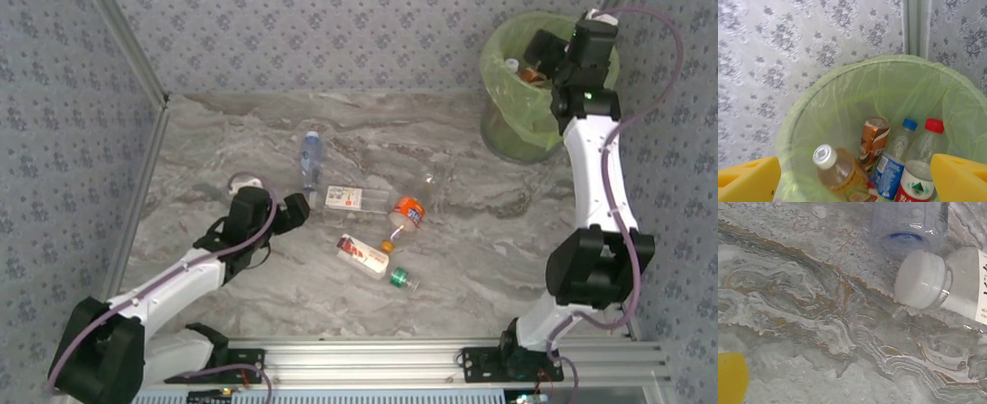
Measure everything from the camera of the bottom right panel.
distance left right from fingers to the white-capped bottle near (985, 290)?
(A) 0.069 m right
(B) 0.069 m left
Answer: (A) 0.069 m right
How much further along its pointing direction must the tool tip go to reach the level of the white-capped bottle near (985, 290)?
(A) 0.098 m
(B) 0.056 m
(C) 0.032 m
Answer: (A) 0.098 m
